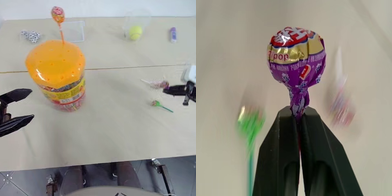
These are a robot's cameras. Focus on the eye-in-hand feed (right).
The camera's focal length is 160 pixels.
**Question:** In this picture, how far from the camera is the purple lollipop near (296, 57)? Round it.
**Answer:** Estimated at 3 inches.

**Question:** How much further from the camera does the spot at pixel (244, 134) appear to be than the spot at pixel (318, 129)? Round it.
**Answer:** 4 inches more distance.

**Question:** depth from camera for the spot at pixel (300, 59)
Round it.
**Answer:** Depth: 3 inches.

